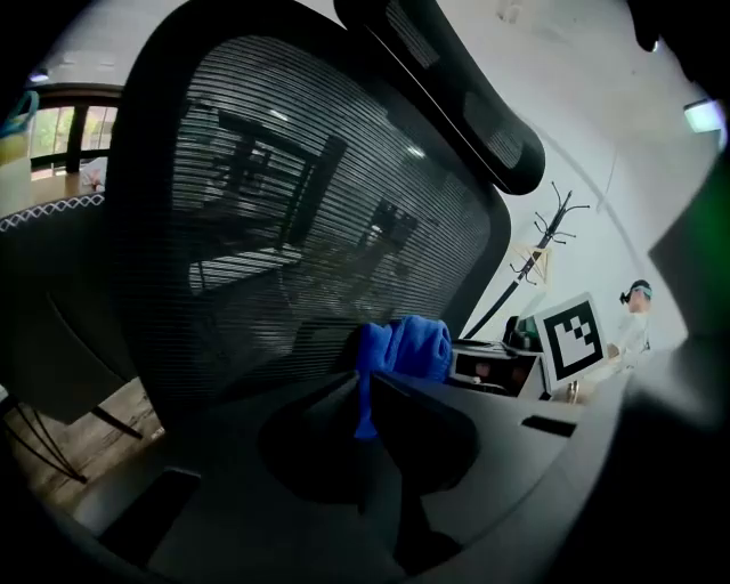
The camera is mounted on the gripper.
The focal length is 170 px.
How far from the camera would you say the spot at x=508, y=285 is? -> Looking through the camera, the spot at x=508, y=285 is about 105.9 centimetres away.
Which of the two, the spot at x=420, y=294 or the spot at x=429, y=140, is further from the camera? -> Between the spot at x=420, y=294 and the spot at x=429, y=140, the object deeper in the scene is the spot at x=420, y=294.
Depth-wise, the spot at x=477, y=295 or the spot at x=411, y=275: which comes first? -> Between the spot at x=477, y=295 and the spot at x=411, y=275, the one more in the foreground is the spot at x=411, y=275.
How far is the spot at x=380, y=310 from where the picture was taken? -> Judging by eye, the spot at x=380, y=310 is 22.2 centimetres from the camera.
So how far away from us is the spot at x=473, y=186 in this picture? -> Measured from the camera, the spot at x=473, y=186 is 20.9 centimetres away.
